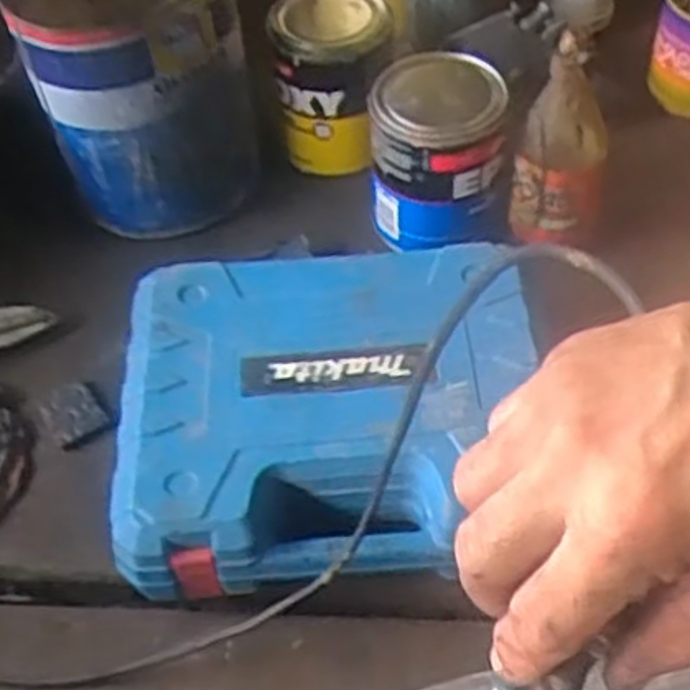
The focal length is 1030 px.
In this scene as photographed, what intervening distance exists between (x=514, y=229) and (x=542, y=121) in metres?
0.09

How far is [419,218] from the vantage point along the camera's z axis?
78.5 centimetres

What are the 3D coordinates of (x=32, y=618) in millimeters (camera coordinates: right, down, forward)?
(-200, 175, 645)

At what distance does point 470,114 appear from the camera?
2.561ft

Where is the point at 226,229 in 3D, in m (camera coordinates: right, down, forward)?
(-0.100, -0.097, 0.871)

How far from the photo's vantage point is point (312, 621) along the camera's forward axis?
0.64 metres

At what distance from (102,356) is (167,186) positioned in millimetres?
146

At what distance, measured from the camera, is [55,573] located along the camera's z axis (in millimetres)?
667

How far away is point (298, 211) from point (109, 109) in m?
0.20

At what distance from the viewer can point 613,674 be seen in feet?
1.02

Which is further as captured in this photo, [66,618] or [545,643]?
[66,618]

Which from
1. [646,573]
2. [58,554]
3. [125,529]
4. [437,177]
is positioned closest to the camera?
[646,573]

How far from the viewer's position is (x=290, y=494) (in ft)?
2.05

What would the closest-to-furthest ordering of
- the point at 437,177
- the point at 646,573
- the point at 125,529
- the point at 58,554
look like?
the point at 646,573, the point at 125,529, the point at 58,554, the point at 437,177

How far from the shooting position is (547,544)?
288 mm

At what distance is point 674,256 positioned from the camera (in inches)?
32.60

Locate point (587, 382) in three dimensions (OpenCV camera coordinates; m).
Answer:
(0.066, 0.010, 0.283)

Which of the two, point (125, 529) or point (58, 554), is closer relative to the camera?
point (125, 529)

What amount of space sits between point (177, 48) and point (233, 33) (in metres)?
0.05

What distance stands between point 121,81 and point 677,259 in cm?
45.2

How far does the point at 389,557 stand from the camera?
0.61m

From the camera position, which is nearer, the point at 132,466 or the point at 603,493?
the point at 603,493

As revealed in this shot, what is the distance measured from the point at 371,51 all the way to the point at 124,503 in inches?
16.31
